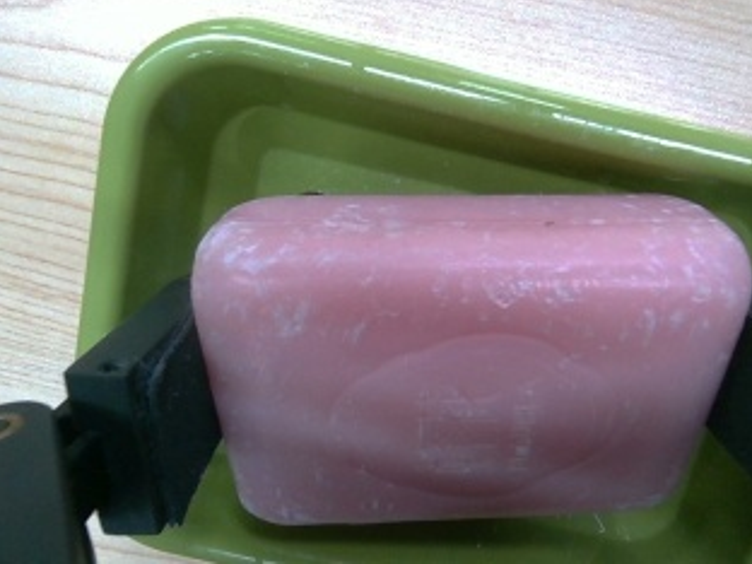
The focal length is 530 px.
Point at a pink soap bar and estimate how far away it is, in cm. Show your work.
Location: (468, 345)
Edge pixels: (206, 359), (729, 359)
Size in the image = 729 - 206 = 523 px
Actual size ≈ 7.2 cm
Depth = focal length * actual size / size in the image = 530 * 7.2 / 523 = 7.3 cm
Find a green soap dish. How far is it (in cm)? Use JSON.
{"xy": [263, 112], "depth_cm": 9.8}
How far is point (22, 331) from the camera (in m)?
0.122
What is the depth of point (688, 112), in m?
0.113
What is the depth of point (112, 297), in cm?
8.4
